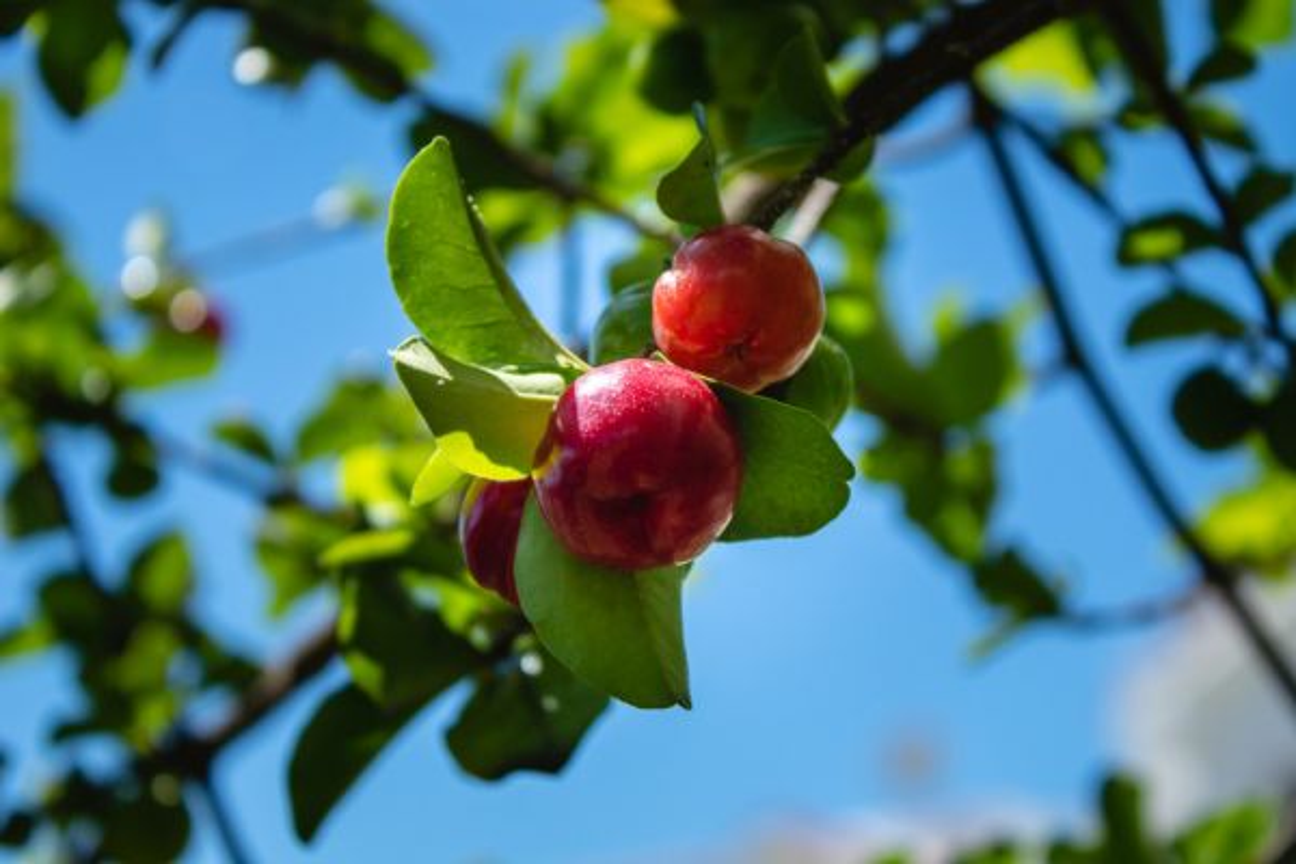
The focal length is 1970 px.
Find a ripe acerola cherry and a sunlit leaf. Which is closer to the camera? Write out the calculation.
Ripe acerola cherry: at (638, 467), depth ≈ 21.0 cm
Sunlit leaf: at (523, 720), depth ≈ 26.5 cm
Depths: 21.0 < 26.5
Closer to the camera: ripe acerola cherry
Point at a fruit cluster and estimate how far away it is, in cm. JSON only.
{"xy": [659, 415], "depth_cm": 20.6}
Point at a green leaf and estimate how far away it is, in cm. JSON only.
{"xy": [459, 273], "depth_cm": 22.0}
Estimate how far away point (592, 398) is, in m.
0.209
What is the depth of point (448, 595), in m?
0.286
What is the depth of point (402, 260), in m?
0.218
